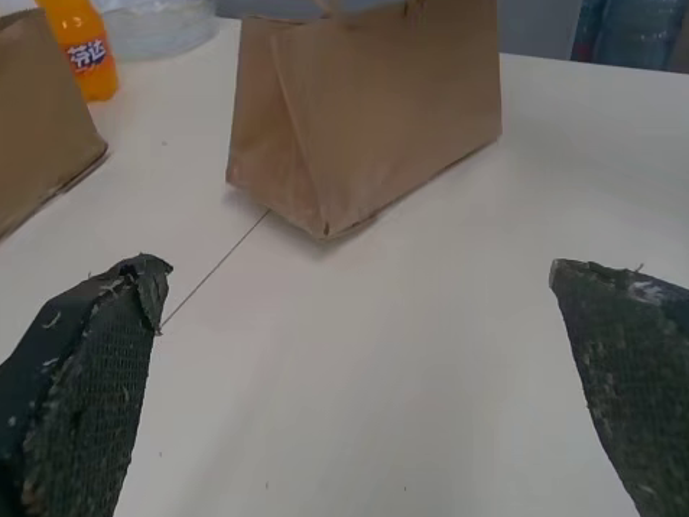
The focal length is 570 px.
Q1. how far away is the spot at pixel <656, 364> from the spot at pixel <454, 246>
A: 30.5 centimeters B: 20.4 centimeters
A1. A

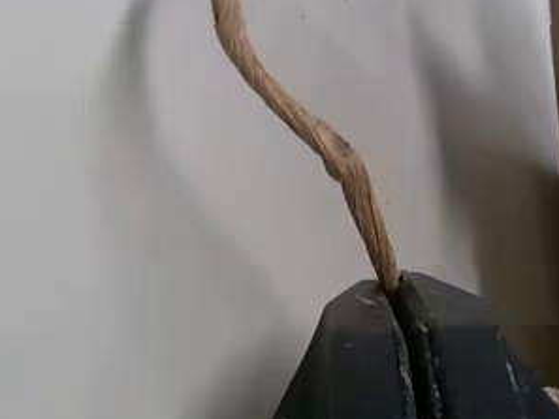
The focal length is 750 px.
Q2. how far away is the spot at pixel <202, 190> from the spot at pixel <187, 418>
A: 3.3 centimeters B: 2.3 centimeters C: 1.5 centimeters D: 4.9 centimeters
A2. A

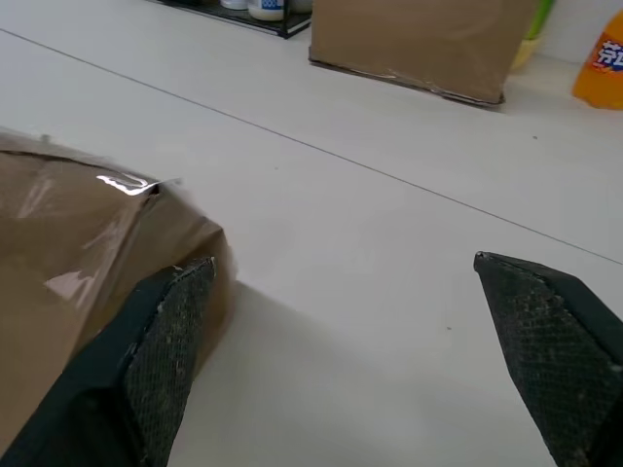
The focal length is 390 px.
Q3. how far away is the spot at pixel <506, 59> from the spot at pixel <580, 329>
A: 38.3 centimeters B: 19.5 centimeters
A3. A

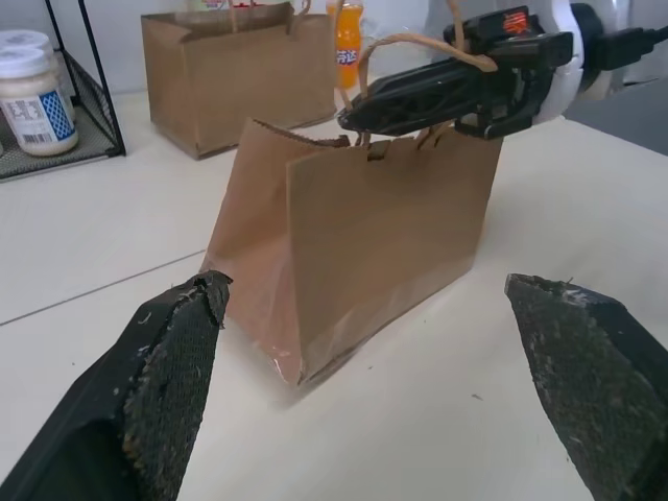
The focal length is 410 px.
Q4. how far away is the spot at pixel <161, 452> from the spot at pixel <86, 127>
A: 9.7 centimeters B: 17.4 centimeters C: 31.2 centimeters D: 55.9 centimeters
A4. D

